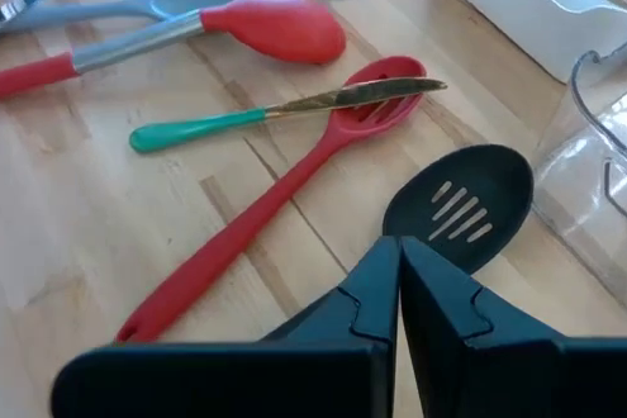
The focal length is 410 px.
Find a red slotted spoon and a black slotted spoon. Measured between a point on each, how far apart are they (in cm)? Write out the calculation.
Red slotted spoon: at (280, 190), depth ≈ 27.0 cm
Black slotted spoon: at (461, 204), depth ≈ 27.1 cm
Gap in the image plane ≈ 11.9 cm
Depth gap = 27.1 - 27.0 = 0.1 cm
Straight-line distance = sqrt(gap in the image plane^2 + depth gap^2) = sqrt(11.9^2 + 0.1^2) = 11.9 cm
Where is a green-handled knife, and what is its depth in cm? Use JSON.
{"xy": [269, 114], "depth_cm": 29.9}
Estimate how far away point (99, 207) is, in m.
0.276
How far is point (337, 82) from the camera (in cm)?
32.5
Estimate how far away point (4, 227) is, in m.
0.269
